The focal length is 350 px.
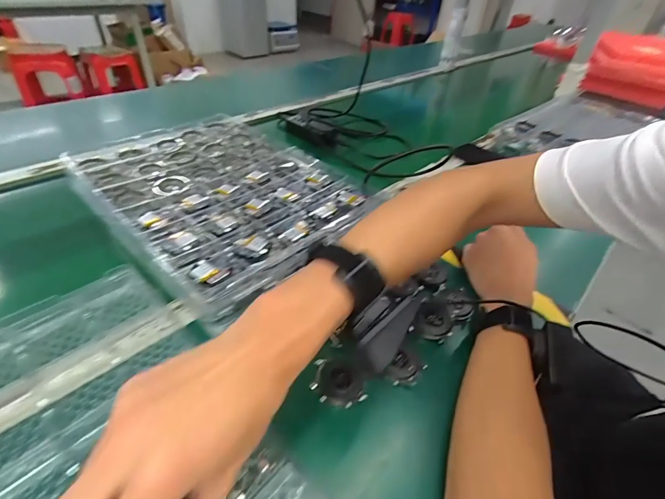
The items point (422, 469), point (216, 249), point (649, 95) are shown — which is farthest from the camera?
point (649, 95)

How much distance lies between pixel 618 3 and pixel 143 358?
1.583 meters

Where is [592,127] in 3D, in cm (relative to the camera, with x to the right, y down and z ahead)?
(66.8, -31.4, 89.1)

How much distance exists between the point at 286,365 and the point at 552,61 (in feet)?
7.420

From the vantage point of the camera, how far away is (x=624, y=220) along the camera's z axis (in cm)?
26.6

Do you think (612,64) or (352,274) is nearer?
(352,274)

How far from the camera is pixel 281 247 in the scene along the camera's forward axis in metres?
0.418

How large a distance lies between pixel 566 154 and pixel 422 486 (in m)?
0.306

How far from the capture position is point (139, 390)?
0.182 meters

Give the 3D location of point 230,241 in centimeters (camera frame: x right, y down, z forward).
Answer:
(-12.5, -1.0, 42.3)

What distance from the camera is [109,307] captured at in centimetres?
37.9

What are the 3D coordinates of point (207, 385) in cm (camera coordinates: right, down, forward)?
(-6.6, 7.1, 18.2)

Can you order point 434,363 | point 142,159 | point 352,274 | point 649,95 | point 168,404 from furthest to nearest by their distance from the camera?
1. point 649,95
2. point 142,159
3. point 434,363
4. point 352,274
5. point 168,404

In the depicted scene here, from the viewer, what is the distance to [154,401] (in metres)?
0.171

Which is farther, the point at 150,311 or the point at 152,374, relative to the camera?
the point at 150,311

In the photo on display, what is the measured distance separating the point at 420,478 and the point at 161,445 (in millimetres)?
236

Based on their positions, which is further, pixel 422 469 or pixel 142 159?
pixel 142 159

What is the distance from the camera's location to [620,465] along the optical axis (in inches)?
16.08

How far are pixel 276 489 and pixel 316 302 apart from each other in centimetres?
15.9

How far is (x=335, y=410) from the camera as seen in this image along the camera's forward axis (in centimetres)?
33.2

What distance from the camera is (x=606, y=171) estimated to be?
0.264m

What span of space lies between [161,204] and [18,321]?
20.7cm

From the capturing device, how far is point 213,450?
169 millimetres
